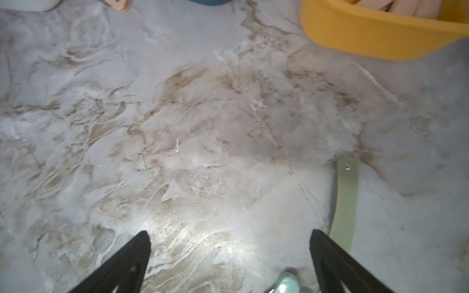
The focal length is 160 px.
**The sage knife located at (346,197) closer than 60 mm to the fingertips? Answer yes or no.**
no

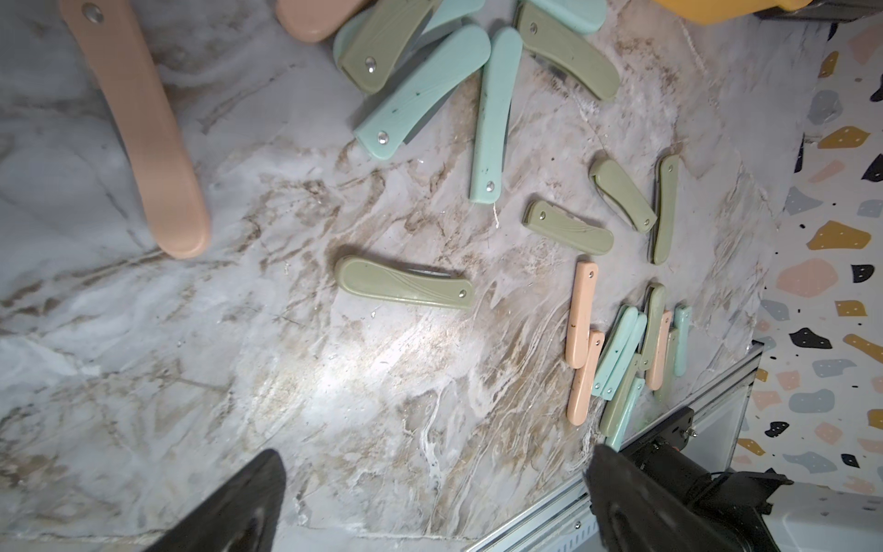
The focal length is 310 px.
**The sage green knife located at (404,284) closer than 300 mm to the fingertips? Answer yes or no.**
yes

